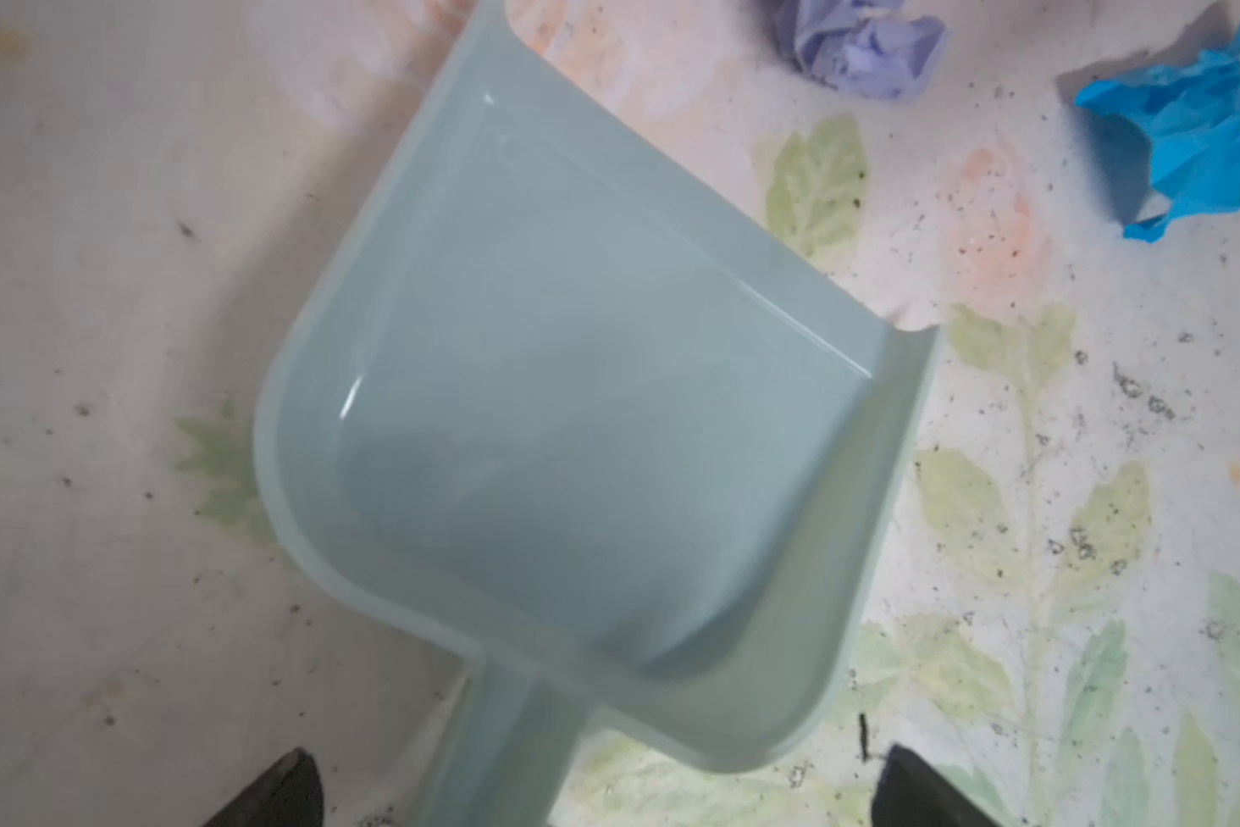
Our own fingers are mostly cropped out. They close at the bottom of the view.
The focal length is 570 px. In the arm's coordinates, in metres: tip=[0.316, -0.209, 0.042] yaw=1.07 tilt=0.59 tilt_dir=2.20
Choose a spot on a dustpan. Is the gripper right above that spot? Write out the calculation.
Dustpan: pixel (584, 419)
Going straight down, the gripper lands at: (556, 721)
Gap right in the picture: about 0.006 m
Gap up in the picture: about 0.062 m
Picture right, in the arm's axes = (cos(yaw), sin(yaw)) = (cos(1.07), sin(1.07)) = (0.480, 0.877)
Picture up, in the arm's axes = (-sin(yaw), cos(yaw)) = (-0.877, 0.480)
Move = gap right * picture right + gap up * picture up = 0.006 * (0.480, 0.877) + 0.062 * (-0.877, 0.480) = (-0.051, 0.035) m
Target = tip + move = (0.316, -0.209) + (-0.051, 0.035) = (0.265, -0.174) m
Length of the move = sqrt((-0.051)^2 + 0.035^2) = 0.062 m
Lined up (within 0.02 m)? 0.062 >= 0.02, so no
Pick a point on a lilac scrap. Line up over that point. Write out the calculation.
Lilac scrap: pixel (844, 38)
Going straight down, the gripper lands at: (556, 721)
Gap right in the picture: about 0.063 m
Gap up in the picture: about 0.144 m
Picture right, in the arm's axes = (cos(yaw), sin(yaw)) = (cos(1.07), sin(1.07)) = (0.480, 0.877)
Picture up, in the arm's axes = (-sin(yaw), cos(yaw)) = (-0.877, 0.480)
Move = gap right * picture right + gap up * picture up = 0.063 * (0.480, 0.877) + 0.144 * (-0.877, 0.480) = (-0.096, 0.124) m
Target = tip + move = (0.316, -0.209) + (-0.096, 0.124) = (0.220, -0.085) m
Length of the move = sqrt((-0.096)^2 + 0.124^2) = 0.157 m
Lined up already (within 0.02 m)? 0.157 >= 0.02, so no
